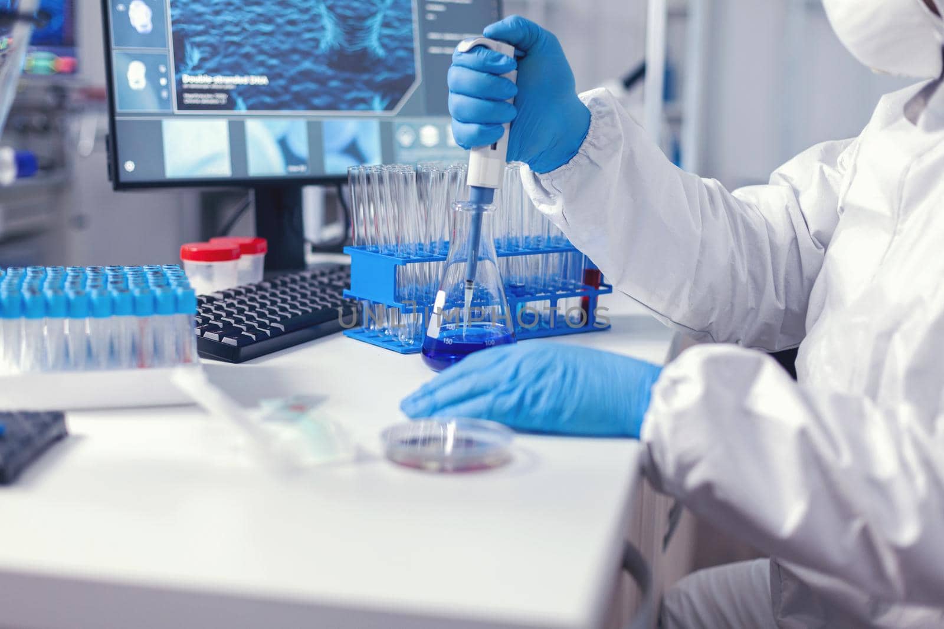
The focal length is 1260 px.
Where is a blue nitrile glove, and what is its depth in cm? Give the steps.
Pixel: (542, 391)
Edge pixels: (406, 398), (649, 391)
Size in the image = sqrt((649 - 406)^2 + (398 - 391)^2) = 243 px
True size: about 17.8 cm
Depth = focal length * true size / size in the image = 1260 * 17.8 / 243 = 92.3 cm
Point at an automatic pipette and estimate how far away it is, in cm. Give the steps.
Pixel: (484, 170)
Edge pixels: (467, 322), (493, 39)
Size in the image = sqrt((493 - 467)^2 + (322 - 39)^2) = 284 px
True size: about 23.8 cm
Depth = focal length * true size / size in the image = 1260 * 23.8 / 284 = 105.6 cm
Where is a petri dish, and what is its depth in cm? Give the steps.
Pixel: (448, 444)
Edge pixels: (383, 444), (510, 445)
Size in the image = sqrt((510 - 383)^2 + (445 - 444)^2) = 127 px
True size: about 8.7 cm
Depth = focal length * true size / size in the image = 1260 * 8.7 / 127 = 86.3 cm
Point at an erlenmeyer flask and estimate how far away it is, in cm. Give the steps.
Pixel: (451, 302)
Edge pixels: (459, 360), (479, 206)
Size in the image = sqrt((479 - 459)^2 + (360 - 206)^2) = 155 px
True size: about 13.3 cm
Depth = focal length * true size / size in the image = 1260 * 13.3 / 155 = 108.1 cm
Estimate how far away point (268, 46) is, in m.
1.392
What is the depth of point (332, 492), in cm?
81.7
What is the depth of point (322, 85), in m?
1.427
